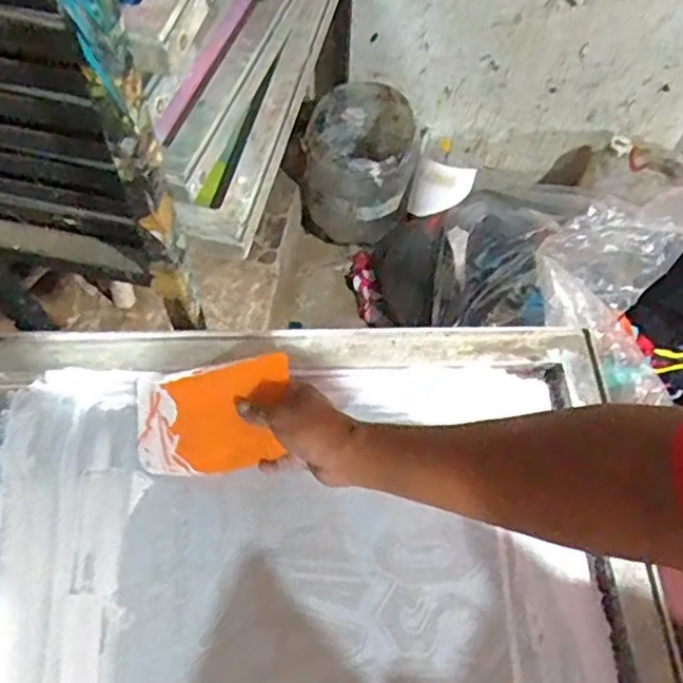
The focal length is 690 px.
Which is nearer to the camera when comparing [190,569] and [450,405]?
[190,569]

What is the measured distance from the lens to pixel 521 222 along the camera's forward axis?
1.363 m

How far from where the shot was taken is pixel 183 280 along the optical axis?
682 mm

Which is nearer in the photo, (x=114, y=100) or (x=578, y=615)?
(x=114, y=100)

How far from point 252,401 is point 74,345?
0.579ft

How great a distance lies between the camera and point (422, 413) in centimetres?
65.8

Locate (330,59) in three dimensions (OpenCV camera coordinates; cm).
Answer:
(-2.3, -57.4, 140.0)

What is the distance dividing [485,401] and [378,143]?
1.026m

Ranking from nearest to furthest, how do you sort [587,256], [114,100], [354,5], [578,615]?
[114,100] → [578,615] → [587,256] → [354,5]

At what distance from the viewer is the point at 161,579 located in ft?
1.847

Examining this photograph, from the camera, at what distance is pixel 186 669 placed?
0.538 meters

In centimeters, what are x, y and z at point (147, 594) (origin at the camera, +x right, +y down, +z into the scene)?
(-15.8, 20.6, 55.7)

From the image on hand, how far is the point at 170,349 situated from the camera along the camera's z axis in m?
0.634

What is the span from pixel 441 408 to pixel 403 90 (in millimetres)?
1003

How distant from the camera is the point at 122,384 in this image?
63.8 centimetres

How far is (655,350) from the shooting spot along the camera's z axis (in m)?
1.142

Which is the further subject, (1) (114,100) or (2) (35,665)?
(2) (35,665)

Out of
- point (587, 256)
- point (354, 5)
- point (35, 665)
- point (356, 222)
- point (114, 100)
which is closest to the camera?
point (114, 100)

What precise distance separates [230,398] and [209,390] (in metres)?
0.022

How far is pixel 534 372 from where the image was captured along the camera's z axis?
68.6 centimetres

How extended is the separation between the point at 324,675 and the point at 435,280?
819mm

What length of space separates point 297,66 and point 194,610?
566 mm

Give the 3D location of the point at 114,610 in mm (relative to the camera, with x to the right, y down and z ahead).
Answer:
(-182, 216, 551)
